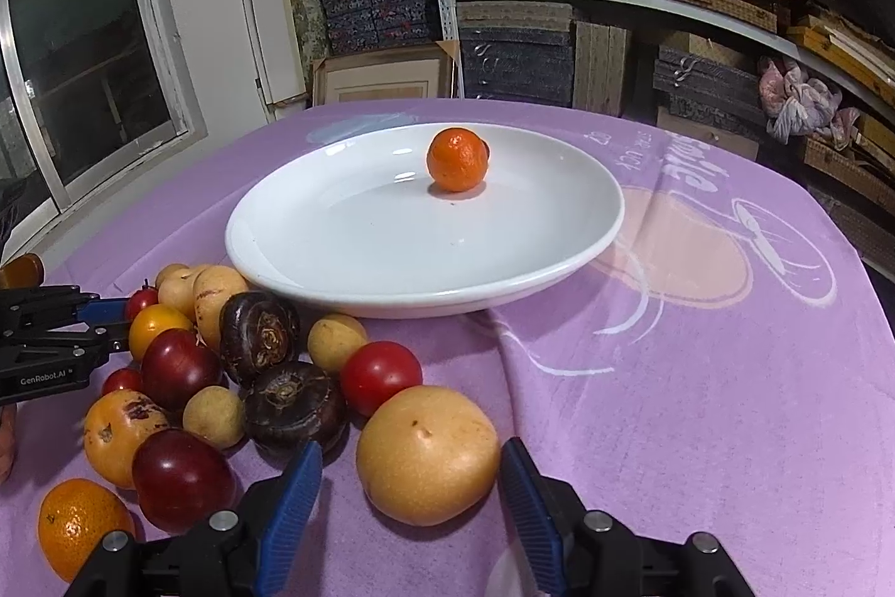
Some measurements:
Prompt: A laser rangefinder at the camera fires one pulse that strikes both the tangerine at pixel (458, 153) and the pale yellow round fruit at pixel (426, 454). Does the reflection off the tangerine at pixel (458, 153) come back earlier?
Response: No

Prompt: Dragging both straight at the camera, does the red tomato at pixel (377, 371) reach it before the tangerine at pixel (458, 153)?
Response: Yes

